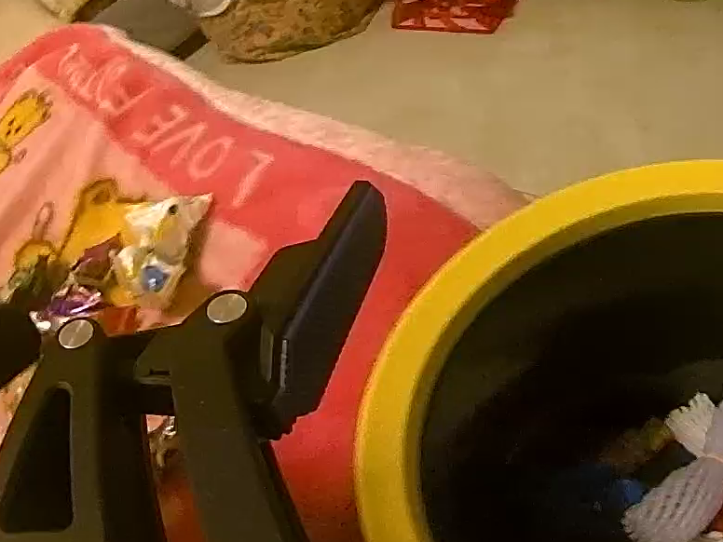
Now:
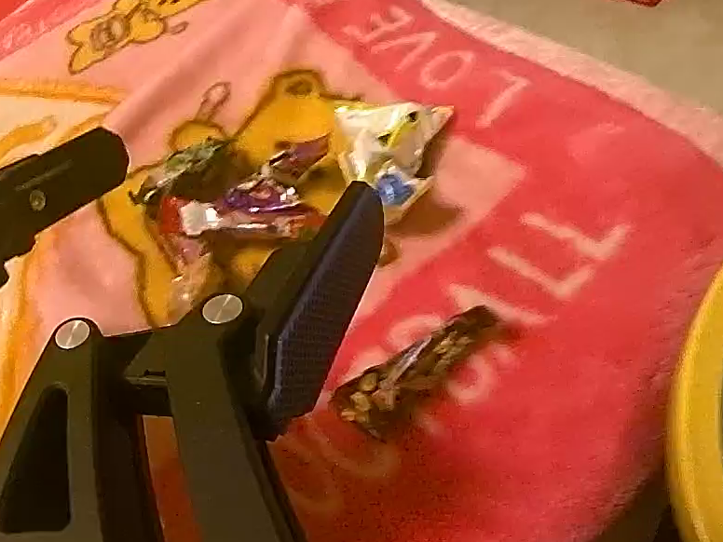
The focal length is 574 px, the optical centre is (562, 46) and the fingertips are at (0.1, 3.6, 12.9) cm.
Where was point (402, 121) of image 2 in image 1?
[163, 216]
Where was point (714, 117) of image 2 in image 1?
[444, 159]
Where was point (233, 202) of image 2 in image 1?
[57, 308]
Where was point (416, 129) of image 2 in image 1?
[178, 220]
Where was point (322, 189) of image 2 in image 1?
[118, 286]
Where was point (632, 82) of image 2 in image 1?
[364, 139]
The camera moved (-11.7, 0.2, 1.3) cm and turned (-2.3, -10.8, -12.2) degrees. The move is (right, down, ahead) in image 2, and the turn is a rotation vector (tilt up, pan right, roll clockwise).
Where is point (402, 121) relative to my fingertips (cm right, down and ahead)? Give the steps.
Same point in image 1: (163, 216)
Lens distortion: too large to triangulate
Depth ≈ 33.0 cm
Right of the camera ≈ -9.6 cm
Down from the camera ≈ 4.4 cm
Offset = (right, down, depth) - fingertips = (-9.6, 4.4, 33.0) - (0.1, 3.6, 12.9) = (-9.7, 0.8, 20.1) cm
Between the fingers? no
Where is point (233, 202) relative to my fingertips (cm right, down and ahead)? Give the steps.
Same point in image 1: (57, 308)
Lens distortion: too large to triangulate
Depth ≈ 27.9 cm
Right of the camera ≈ -18.8 cm
Down from the camera ≈ 8.9 cm
Offset = (right, down, depth) - fingertips = (-18.8, 8.9, 27.9) - (0.1, 3.6, 12.9) = (-18.9, 5.3, 15.0) cm
Between the fingers? no
